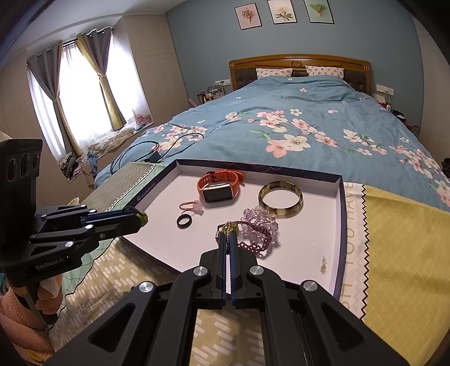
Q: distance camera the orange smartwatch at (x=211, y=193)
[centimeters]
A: approx. 24.3 centimetres
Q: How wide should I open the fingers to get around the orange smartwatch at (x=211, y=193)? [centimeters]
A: approx. 6.7 centimetres
